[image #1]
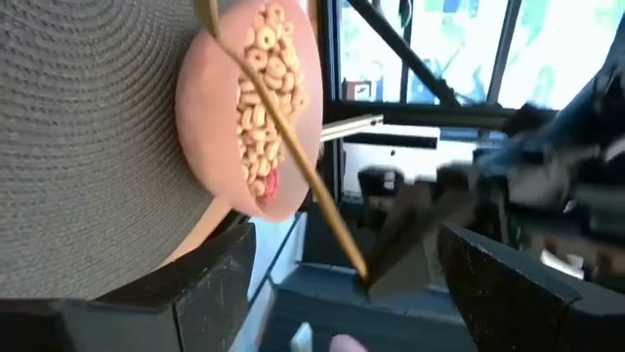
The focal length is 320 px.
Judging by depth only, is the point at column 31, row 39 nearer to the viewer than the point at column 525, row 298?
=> no
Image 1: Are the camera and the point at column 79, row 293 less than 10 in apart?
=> yes
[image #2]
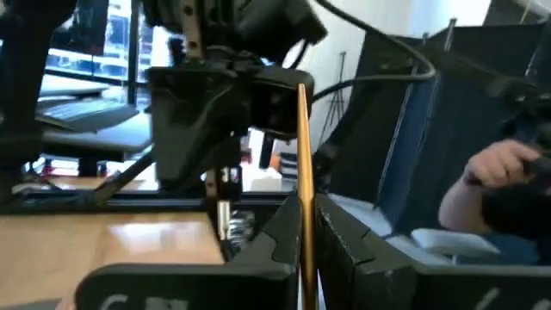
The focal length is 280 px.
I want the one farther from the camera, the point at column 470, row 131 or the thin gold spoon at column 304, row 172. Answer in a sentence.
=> It's the point at column 470, row 131.
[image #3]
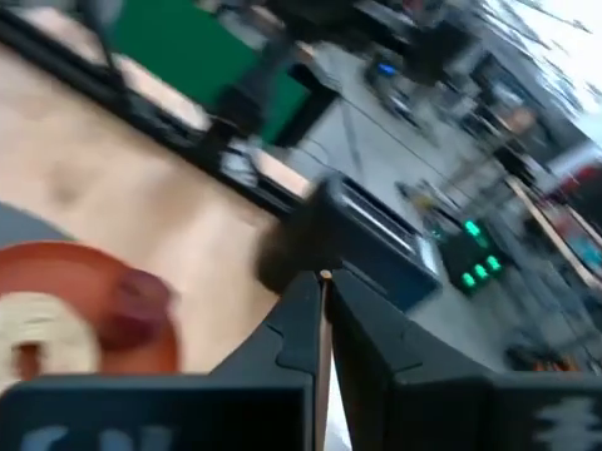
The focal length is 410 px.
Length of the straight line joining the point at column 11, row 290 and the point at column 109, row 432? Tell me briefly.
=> About 14.8 in, straight-line.
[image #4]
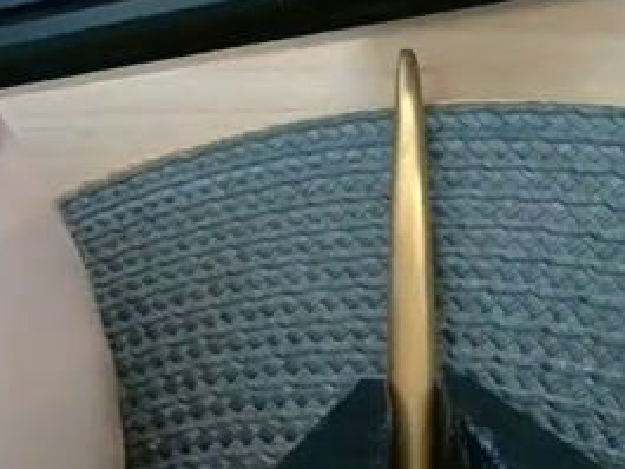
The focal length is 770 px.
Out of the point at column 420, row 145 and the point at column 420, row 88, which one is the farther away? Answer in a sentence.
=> I'd go with the point at column 420, row 88.
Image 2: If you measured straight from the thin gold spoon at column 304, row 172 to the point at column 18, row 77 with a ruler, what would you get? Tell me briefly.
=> Roughly 20.1 in.
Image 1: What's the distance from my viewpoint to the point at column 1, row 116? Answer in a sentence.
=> The depth is 5.3 in.
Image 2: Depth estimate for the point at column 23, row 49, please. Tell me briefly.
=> 15.6 in.
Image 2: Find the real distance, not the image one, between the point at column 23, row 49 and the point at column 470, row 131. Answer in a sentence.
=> My estimate is 75.4 in.
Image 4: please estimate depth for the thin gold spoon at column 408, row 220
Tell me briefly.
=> Approximately 4.9 in.
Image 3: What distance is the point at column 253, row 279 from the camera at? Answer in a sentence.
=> The camera is 22.2 in from the point at column 253, row 279.
